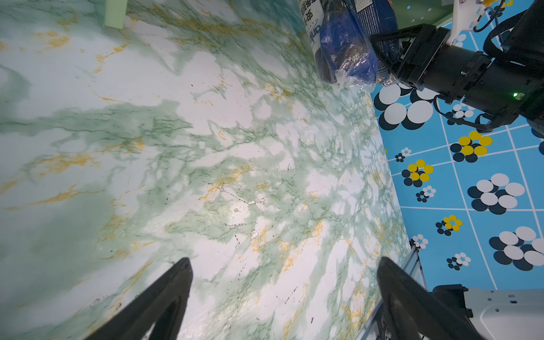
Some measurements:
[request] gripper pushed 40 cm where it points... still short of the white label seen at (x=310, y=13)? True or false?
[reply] False
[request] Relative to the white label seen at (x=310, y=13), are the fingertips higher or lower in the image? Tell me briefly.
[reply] The fingertips are lower in the image.
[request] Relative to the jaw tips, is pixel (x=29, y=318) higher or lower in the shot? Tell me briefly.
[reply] In the shot, pixel (x=29, y=318) appears lower than the jaw tips.
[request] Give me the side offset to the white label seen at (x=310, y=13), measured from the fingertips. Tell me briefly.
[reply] 2.7 cm to the right, approximately.
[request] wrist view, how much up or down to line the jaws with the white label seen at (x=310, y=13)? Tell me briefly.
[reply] About 12.1 cm up.
